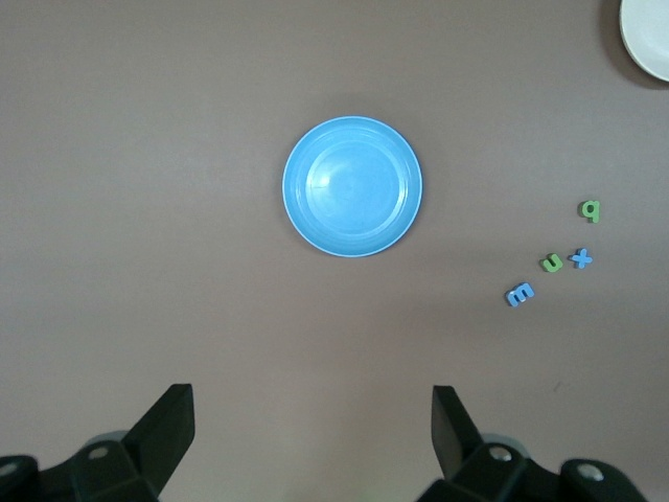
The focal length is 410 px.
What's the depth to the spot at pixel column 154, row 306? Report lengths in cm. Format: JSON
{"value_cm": 63.8}
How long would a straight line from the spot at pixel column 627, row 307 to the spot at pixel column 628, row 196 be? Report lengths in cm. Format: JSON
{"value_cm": 16.9}
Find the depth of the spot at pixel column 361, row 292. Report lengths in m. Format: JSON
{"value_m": 0.623}
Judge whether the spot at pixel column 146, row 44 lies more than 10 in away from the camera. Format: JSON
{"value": true}
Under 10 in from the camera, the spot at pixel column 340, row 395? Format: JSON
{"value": false}
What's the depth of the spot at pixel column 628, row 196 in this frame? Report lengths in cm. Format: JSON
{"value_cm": 59.1}
